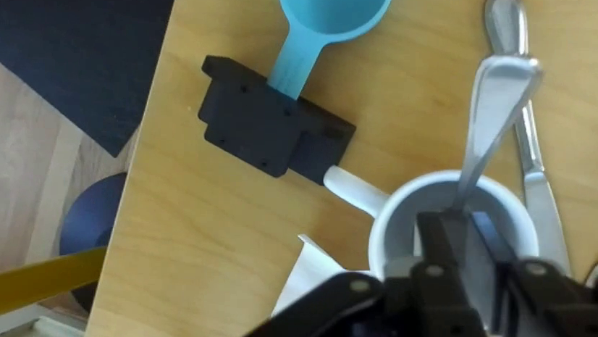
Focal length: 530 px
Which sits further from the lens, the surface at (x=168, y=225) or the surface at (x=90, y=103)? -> surface at (x=90, y=103)
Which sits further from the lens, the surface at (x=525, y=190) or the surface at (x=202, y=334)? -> surface at (x=202, y=334)
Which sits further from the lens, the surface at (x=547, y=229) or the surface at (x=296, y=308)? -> surface at (x=547, y=229)
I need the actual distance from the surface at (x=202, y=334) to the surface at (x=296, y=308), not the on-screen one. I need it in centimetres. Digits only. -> 30.2
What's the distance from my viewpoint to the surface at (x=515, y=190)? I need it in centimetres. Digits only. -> 33.6
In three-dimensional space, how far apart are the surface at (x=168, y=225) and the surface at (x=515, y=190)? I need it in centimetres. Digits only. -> 24.3
